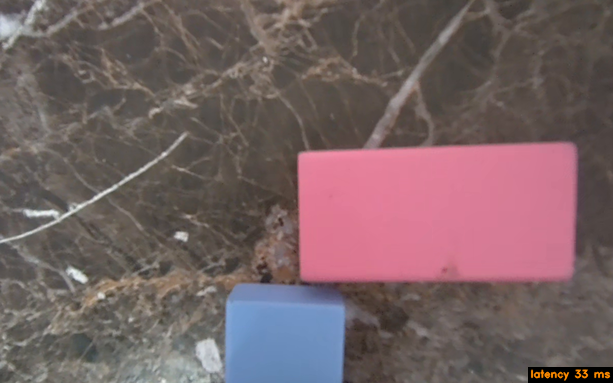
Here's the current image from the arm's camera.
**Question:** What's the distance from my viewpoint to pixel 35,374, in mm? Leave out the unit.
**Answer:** 98

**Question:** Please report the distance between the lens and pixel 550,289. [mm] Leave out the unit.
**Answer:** 96

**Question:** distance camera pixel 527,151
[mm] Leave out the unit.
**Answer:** 80

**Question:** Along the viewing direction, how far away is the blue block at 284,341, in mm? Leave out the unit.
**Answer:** 81

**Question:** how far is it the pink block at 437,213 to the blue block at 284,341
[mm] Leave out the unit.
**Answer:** 45

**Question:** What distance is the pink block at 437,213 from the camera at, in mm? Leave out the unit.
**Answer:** 81

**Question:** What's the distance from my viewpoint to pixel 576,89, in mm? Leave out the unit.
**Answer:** 95

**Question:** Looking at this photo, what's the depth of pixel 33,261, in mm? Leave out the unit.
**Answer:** 97

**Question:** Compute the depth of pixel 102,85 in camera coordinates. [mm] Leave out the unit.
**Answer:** 96

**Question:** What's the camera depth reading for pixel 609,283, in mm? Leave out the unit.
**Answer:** 96

